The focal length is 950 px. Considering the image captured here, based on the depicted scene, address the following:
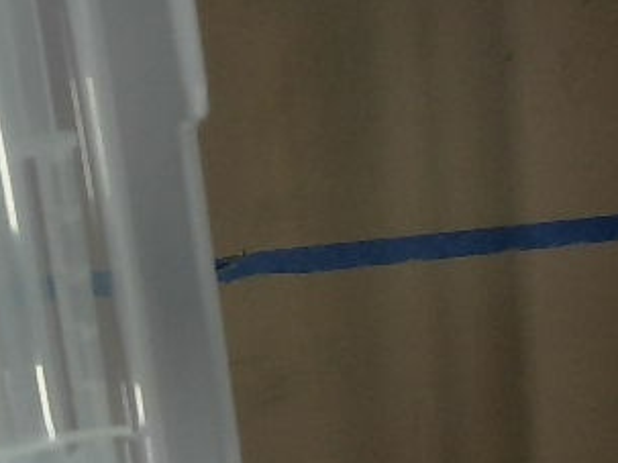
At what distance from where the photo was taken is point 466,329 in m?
0.363

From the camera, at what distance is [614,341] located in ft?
1.229

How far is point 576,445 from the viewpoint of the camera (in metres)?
0.385

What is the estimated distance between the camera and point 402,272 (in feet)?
1.156

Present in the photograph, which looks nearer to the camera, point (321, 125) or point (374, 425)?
point (321, 125)

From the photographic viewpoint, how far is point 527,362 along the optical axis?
371 mm

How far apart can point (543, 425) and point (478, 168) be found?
0.348 ft

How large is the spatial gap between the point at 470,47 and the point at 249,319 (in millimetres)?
123

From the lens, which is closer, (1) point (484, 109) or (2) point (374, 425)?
(1) point (484, 109)

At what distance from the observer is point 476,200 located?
0.349 m

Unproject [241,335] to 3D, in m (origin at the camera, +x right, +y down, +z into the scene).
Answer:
(-0.025, 0.038, 0.348)

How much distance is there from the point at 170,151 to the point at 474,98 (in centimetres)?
15.3

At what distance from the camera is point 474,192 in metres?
0.348

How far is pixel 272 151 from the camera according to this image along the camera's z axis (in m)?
0.331

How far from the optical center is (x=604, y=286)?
0.367 m

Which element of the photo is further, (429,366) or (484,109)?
(429,366)

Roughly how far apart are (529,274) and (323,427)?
0.095m

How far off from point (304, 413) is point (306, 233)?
7.0 cm

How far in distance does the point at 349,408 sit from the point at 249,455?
1.64 inches

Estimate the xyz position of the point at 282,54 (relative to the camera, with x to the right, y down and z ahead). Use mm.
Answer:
(-9, -60, 321)

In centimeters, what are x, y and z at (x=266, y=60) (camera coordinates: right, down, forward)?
(-1.4, -5.8, 32.1)
